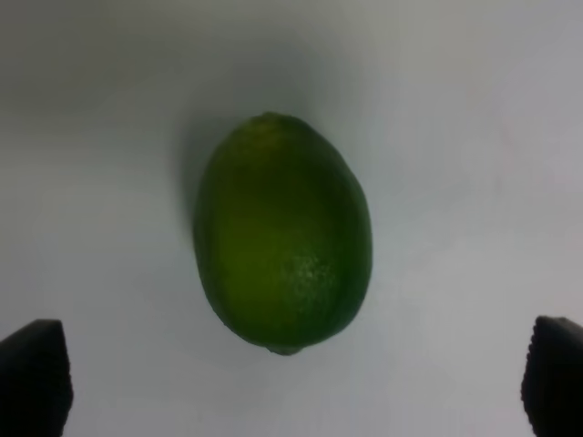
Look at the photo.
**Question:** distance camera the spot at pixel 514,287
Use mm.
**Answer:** The depth of the spot at pixel 514,287 is 213 mm.

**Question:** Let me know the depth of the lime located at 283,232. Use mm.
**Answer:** From the viewpoint of this photo, the lime located at 283,232 is 165 mm away.

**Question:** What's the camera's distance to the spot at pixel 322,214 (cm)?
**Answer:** From the viewpoint of this photo, the spot at pixel 322,214 is 16.8 cm away.

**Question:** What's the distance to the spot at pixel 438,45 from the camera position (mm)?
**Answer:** Looking through the camera, the spot at pixel 438,45 is about 196 mm away.

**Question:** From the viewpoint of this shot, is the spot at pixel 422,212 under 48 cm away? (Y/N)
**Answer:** Y

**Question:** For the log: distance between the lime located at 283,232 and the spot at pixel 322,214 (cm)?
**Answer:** The distance separating the lime located at 283,232 and the spot at pixel 322,214 is roughly 1.4 cm.

